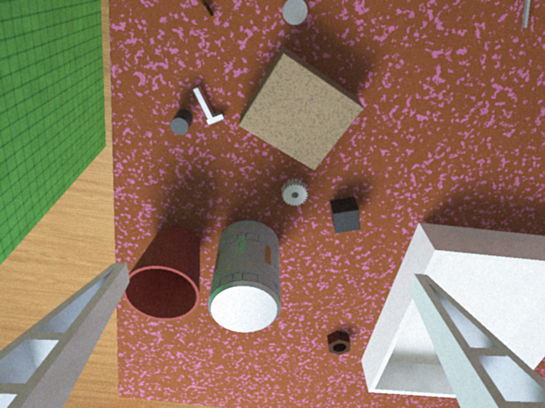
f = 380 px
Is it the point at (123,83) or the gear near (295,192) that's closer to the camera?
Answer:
the point at (123,83)
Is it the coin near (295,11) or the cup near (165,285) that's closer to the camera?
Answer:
the coin
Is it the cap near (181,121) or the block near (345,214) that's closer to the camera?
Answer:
the cap
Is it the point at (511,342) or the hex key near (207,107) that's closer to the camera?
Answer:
the hex key near (207,107)
